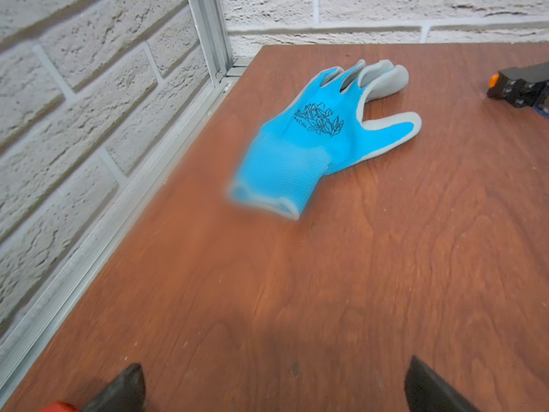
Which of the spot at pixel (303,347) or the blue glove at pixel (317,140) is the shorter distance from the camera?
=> the spot at pixel (303,347)
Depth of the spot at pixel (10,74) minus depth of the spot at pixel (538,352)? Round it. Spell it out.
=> seven centimetres
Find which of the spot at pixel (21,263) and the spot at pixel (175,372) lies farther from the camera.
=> the spot at pixel (21,263)
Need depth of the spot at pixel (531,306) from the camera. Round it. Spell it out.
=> fourteen centimetres
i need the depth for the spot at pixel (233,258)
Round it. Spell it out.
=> eighteen centimetres
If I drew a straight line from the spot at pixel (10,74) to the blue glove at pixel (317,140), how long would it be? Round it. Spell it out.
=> twenty-four centimetres
